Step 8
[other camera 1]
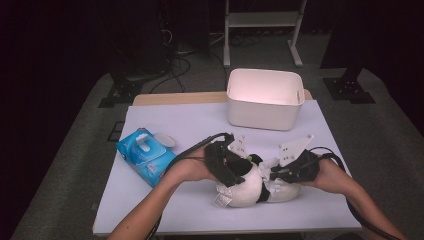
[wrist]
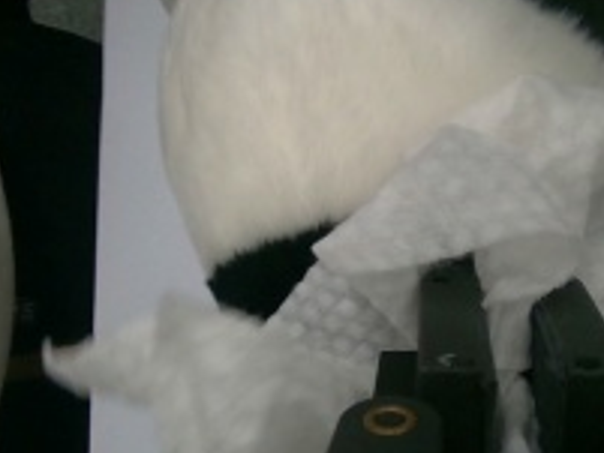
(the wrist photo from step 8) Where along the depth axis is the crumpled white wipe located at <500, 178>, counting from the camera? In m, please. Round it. 0.08 m from the camera.
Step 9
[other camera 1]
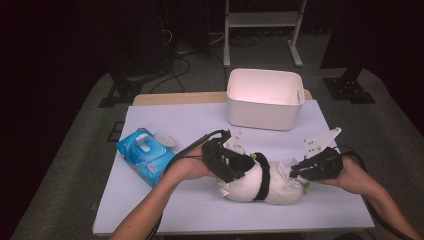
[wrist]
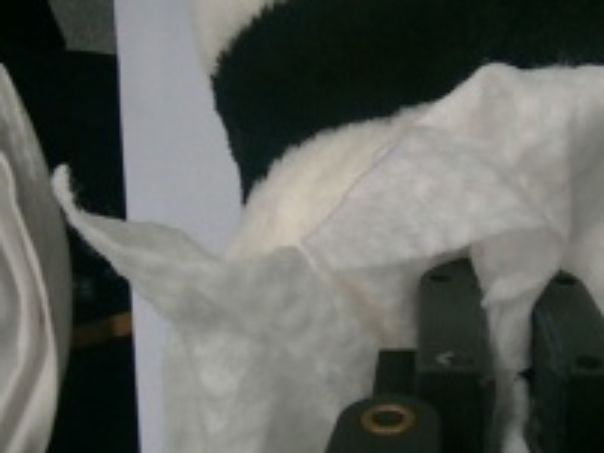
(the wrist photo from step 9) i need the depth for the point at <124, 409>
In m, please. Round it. It's roughly 0.34 m from the lens.
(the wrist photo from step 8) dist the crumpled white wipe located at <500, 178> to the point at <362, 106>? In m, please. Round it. Estimated: 0.03 m.
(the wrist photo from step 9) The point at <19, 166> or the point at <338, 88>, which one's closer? The point at <338, 88> sits closer.
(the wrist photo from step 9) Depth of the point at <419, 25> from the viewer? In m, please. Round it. It's 0.13 m away.
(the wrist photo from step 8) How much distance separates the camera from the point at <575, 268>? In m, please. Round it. Close to 0.09 m.
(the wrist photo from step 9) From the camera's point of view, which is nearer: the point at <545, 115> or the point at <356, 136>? The point at <545, 115> is closer to the camera.
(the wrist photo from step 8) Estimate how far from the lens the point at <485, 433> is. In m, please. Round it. Looks like 0.07 m.
